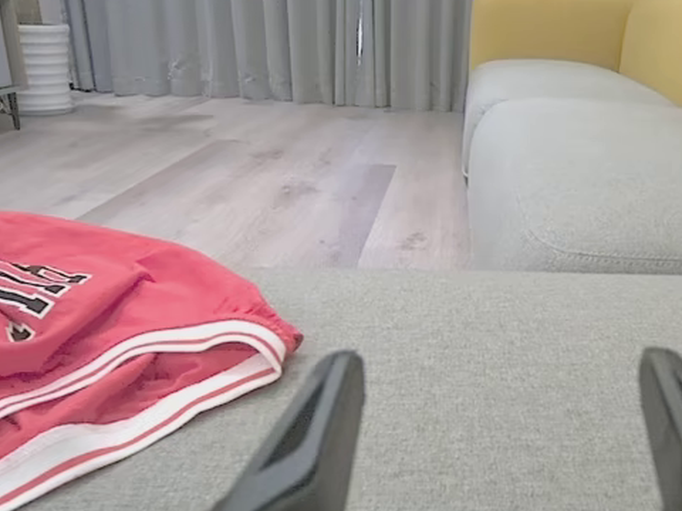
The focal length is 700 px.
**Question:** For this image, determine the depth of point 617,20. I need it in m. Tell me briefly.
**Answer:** Maybe 2.67 m.

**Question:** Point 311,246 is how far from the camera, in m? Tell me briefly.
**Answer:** 1.70 m, roughly.

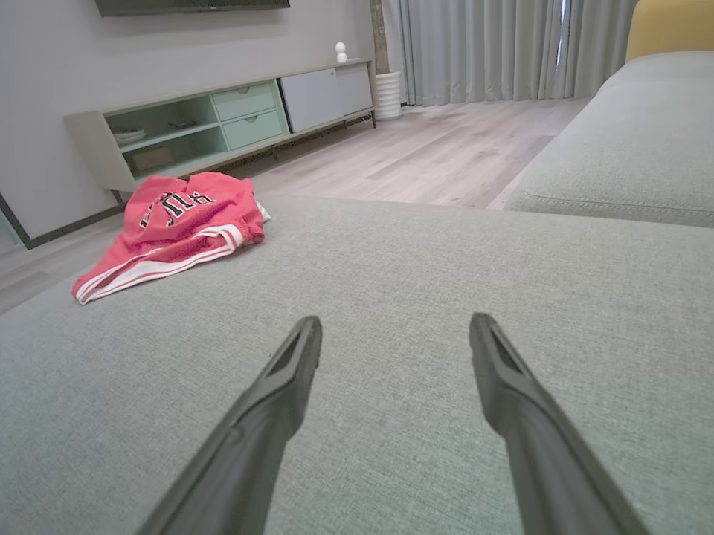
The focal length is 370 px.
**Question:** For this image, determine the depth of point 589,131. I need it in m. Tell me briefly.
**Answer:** Maybe 0.69 m.

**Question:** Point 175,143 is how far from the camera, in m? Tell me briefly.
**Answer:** 2.19 m, roughly.

